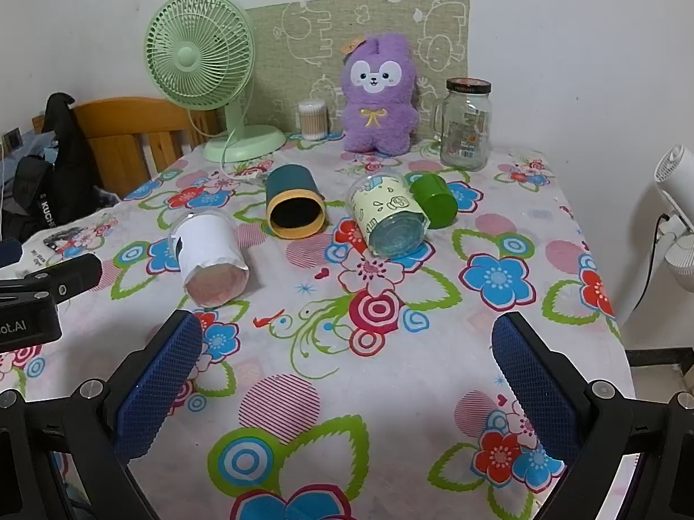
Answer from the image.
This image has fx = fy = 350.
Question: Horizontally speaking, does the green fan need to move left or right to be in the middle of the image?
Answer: right

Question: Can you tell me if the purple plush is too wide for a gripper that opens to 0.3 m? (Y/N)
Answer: N

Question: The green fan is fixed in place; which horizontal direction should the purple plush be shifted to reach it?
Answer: left

